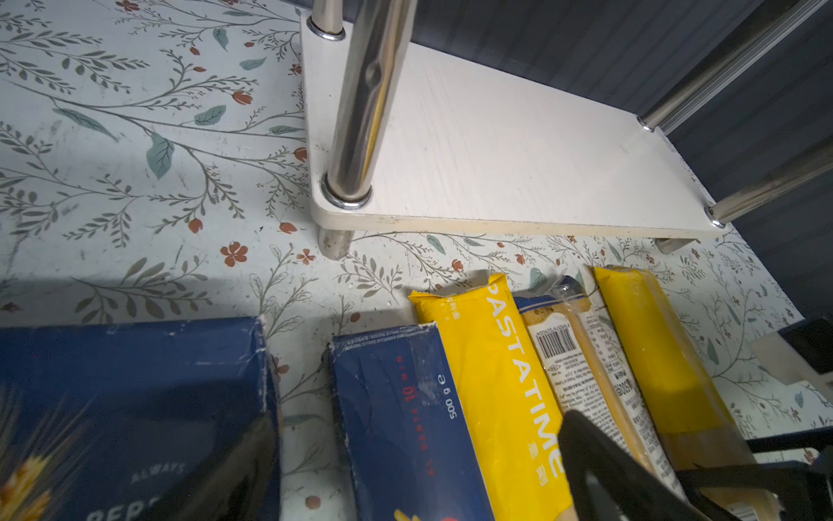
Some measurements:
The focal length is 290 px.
**How much farther forward along the gripper's pointing direction is the wider flat dark blue box near column 135, row 383 than the fingertips?**
1.1 cm.

**Please tell me how far I should go up or down in the gripper frame to center on the wider flat dark blue box near column 135, row 383.**
0.8 cm up.

